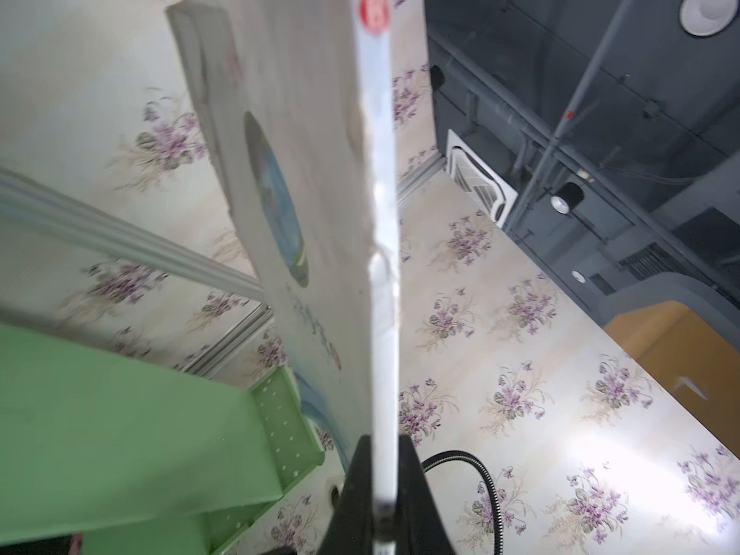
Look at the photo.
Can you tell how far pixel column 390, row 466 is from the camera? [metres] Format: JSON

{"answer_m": 0.077}

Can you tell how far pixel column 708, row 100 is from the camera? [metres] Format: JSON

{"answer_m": 1.889}

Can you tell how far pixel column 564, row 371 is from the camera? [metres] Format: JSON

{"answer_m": 0.679}

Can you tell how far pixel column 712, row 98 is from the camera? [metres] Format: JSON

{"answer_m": 1.866}

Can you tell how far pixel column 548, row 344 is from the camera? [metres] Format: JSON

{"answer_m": 0.699}

